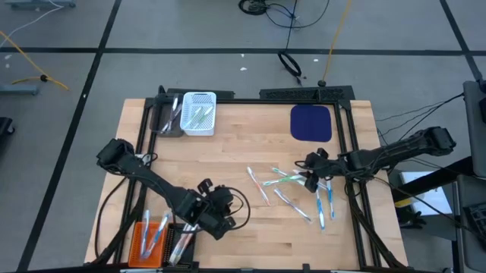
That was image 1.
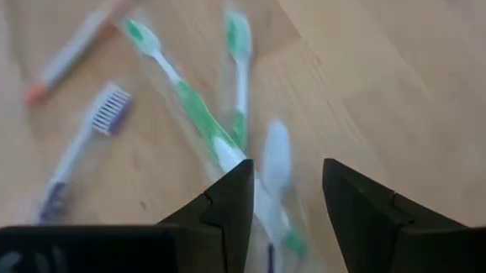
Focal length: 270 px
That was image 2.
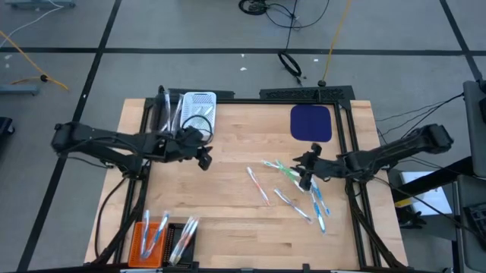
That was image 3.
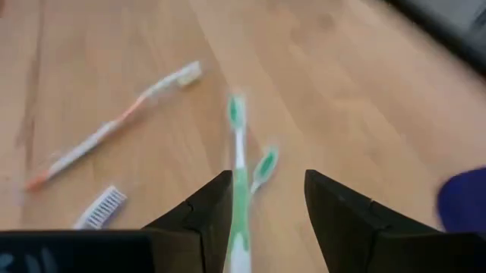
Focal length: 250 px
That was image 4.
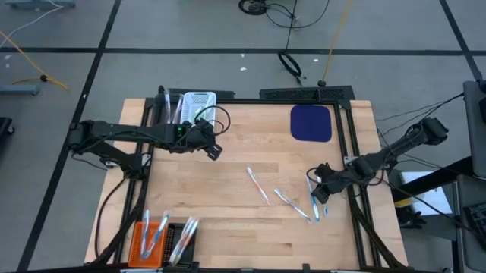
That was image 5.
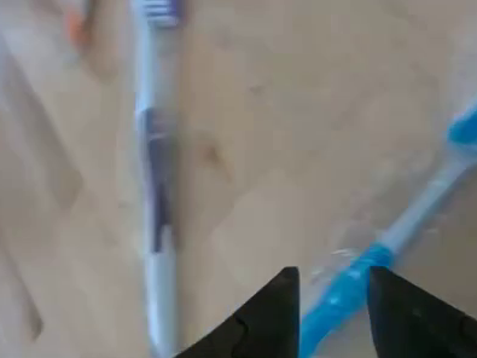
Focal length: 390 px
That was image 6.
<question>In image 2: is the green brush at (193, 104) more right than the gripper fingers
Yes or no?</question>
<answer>no</answer>
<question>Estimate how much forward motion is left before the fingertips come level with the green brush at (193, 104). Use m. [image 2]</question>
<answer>Roughly 0.068 m ahead of the tips.</answer>
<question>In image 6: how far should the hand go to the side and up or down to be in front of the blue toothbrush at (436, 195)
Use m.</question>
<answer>It needs 0.030 m right and 0.022 m up.</answer>
